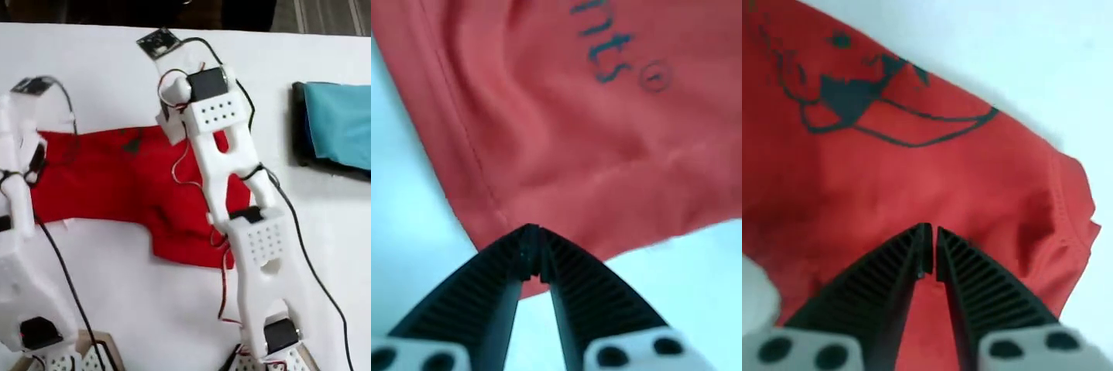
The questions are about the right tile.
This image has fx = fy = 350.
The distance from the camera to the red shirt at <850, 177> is 19 cm.
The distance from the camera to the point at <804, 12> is 19 cm.
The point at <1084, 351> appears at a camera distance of 7 cm.
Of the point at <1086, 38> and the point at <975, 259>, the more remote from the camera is the point at <1086, 38>.
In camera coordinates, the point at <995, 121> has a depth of 19 cm.
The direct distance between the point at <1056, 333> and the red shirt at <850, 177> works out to 14 cm.
